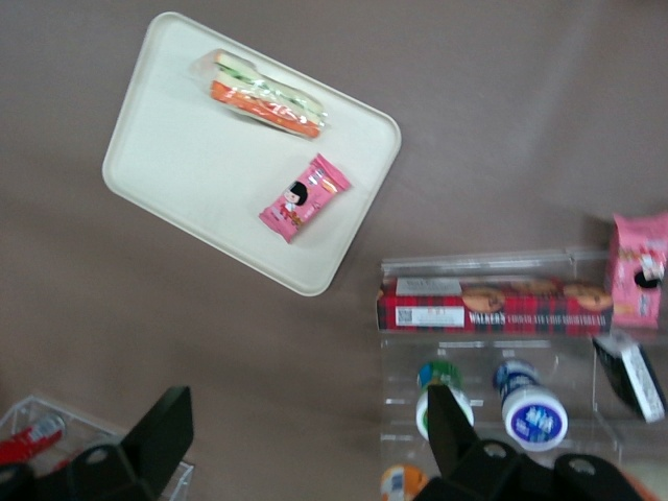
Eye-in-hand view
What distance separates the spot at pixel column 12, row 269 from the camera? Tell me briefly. The depth is 0.66 metres.
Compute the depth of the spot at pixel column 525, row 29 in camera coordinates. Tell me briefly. Roughly 0.48 metres from the viewpoint.
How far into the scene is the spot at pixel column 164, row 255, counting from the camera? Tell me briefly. Close to 0.61 metres.
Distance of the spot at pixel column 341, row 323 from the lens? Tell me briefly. The camera is 0.57 metres from the spot at pixel column 341, row 323.
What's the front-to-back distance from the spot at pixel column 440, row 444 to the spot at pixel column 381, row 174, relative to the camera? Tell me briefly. Roughly 0.41 metres.
